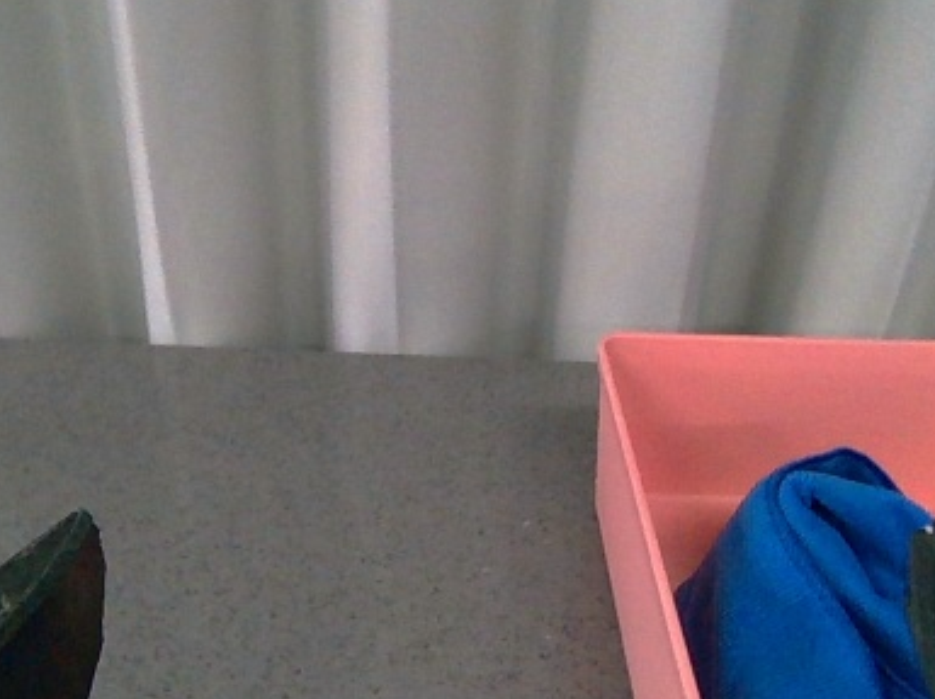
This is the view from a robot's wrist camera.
Is the separation between the towel @ (826, 666) and the tool tip below 13 centimetres? Format: JSON
=> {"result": false}
